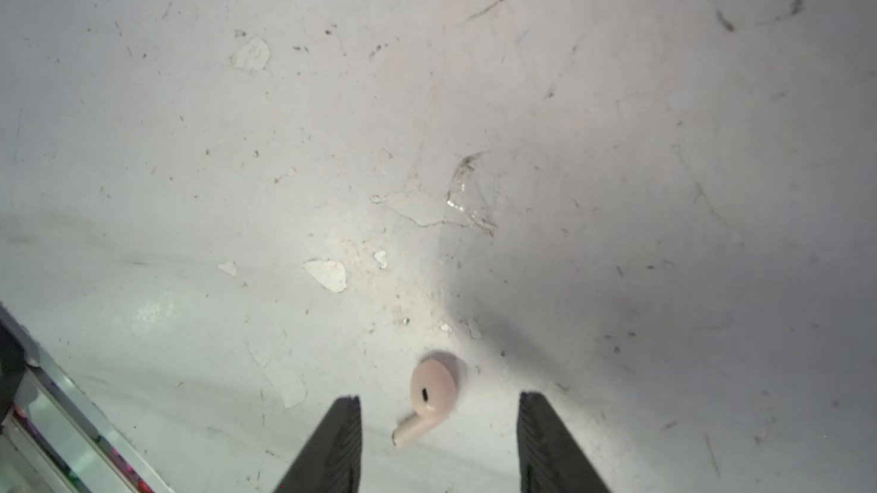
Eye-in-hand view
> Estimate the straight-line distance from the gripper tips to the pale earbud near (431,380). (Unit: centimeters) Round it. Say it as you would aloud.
four centimetres
